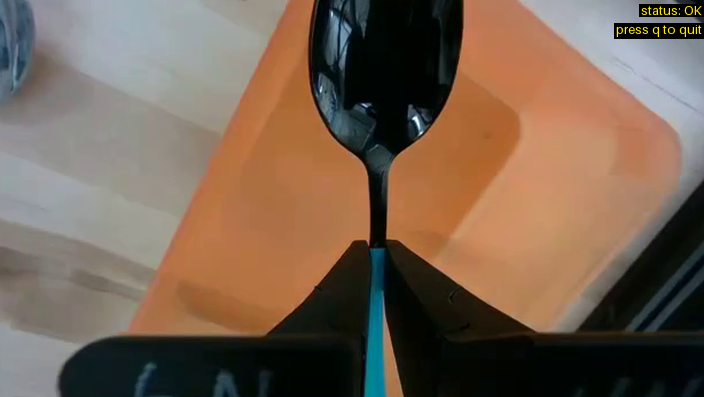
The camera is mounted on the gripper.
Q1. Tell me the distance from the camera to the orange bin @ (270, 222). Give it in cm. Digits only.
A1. 17.7

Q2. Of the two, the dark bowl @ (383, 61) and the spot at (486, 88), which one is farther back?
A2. spot at (486, 88)

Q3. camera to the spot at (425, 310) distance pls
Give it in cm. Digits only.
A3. 6.8

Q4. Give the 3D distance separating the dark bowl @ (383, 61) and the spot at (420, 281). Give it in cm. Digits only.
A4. 5.0

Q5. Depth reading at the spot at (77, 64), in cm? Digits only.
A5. 14.1

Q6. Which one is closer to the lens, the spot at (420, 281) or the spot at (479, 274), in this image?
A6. spot at (420, 281)

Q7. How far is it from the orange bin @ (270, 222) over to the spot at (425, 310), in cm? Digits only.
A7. 12.1

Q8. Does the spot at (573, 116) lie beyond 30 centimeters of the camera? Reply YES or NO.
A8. NO

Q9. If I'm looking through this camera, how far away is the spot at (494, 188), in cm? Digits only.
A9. 18.7

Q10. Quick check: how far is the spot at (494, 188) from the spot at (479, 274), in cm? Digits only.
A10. 5.0

